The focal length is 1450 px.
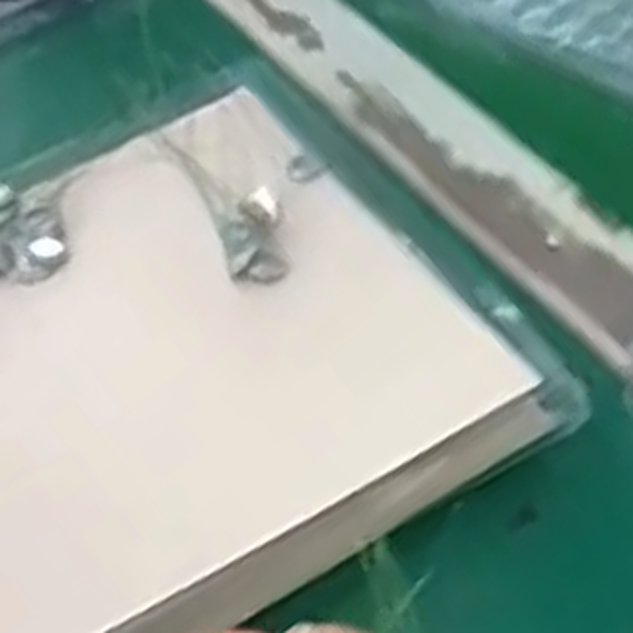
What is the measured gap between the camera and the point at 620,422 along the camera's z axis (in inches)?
17.00

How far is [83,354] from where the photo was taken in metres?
0.450

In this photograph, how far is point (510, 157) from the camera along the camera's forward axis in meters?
0.527

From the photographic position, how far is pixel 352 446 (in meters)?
0.401

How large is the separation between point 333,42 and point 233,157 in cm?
11.3

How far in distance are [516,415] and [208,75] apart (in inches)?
8.30

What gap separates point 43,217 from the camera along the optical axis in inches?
19.61

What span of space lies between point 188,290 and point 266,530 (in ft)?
0.336

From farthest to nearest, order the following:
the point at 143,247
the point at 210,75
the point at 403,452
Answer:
the point at 210,75 → the point at 143,247 → the point at 403,452

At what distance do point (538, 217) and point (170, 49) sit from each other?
162mm

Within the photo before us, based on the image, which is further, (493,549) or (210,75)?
(210,75)

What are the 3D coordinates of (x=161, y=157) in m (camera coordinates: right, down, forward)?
(-0.054, -0.055, 0.506)

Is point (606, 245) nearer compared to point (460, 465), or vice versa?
point (460, 465)

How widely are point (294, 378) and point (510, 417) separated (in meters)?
0.066

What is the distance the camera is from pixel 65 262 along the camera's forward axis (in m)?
0.483

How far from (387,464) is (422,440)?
0.012 meters

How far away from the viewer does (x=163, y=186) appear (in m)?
0.496

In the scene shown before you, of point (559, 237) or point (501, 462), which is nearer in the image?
point (501, 462)

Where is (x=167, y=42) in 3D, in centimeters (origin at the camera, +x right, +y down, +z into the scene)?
(-5.8, -10.7, 56.9)

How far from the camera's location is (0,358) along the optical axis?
460 mm

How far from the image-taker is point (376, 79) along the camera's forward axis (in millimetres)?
571

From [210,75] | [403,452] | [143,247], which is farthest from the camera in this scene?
[210,75]

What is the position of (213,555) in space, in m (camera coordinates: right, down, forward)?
(-0.027, 0.063, 0.385)
